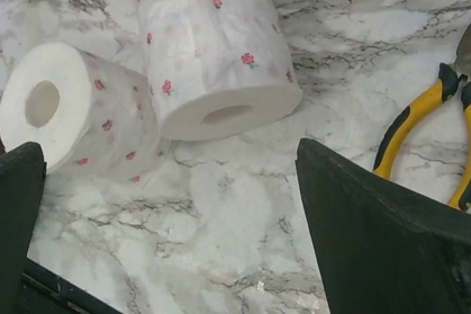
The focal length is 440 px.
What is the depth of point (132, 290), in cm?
40.5
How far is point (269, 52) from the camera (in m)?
0.302
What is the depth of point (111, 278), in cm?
42.1
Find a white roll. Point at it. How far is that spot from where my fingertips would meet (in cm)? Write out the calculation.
Where the fingertips would meet: pixel (168, 152), depth: about 14.9 cm
White roll: pixel (219, 68), depth: about 28.5 cm
Forward = object depth - fingertip depth = 28.5 - 14.9 = 13.6 cm
Right of the fingertips: about 2.8 cm
Down from the fingertips: about -3.6 cm
Straight-line distance = sqrt(forward^2 + right^2 + down^2) = sqrt(13.6^2 + 2.8^2 + (-3.6)^2) = 14.3 cm
